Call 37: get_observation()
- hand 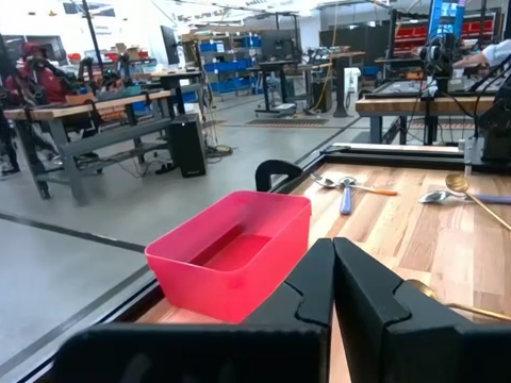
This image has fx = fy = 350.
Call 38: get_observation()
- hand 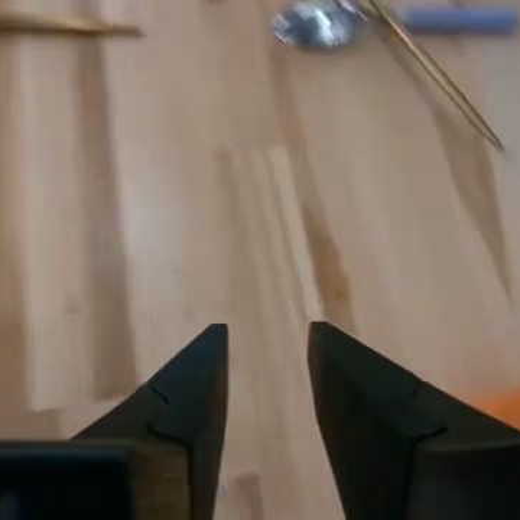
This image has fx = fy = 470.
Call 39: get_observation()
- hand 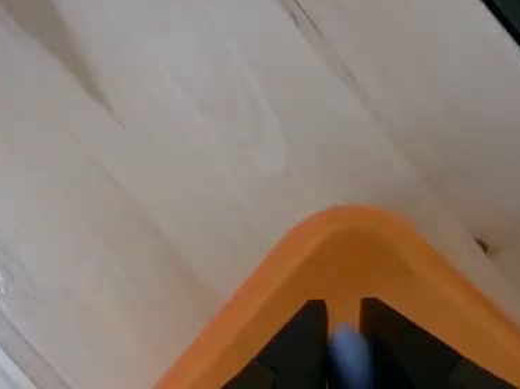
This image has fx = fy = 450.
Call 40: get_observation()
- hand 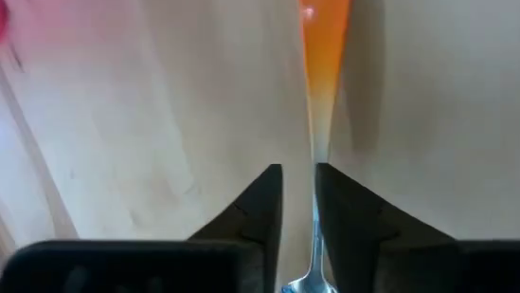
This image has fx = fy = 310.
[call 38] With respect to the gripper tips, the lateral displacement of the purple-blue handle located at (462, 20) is 5.1 in to the right.
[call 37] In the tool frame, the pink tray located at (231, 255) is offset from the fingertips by 4.2 in to the left, 6.9 in down and 11.9 in forward.
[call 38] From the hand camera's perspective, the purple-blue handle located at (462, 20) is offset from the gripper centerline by 3.9 in up.
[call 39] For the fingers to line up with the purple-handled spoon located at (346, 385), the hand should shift 0.1 in to the left.
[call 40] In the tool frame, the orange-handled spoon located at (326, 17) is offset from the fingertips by 0.2 in to the right, 2.1 in up and 0.1 in back.
